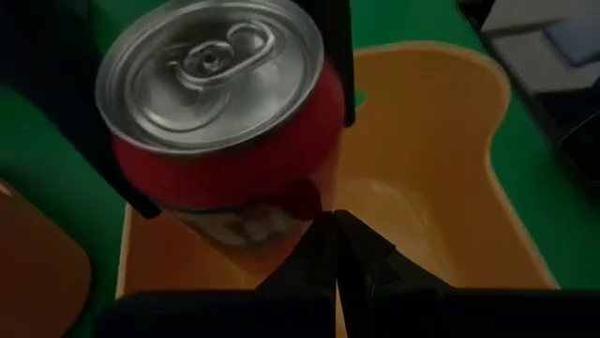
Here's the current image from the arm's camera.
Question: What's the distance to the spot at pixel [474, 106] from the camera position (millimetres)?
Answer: I'd estimate 174 millimetres.

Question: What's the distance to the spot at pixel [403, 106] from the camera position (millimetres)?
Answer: I'd estimate 198 millimetres.

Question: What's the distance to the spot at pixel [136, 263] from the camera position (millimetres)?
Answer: I'd estimate 131 millimetres.

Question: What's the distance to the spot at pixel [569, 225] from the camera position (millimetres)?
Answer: I'd estimate 229 millimetres.

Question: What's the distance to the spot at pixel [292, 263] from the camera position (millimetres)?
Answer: I'd estimate 67 millimetres.

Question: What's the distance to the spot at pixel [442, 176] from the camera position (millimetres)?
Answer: I'd estimate 214 millimetres.

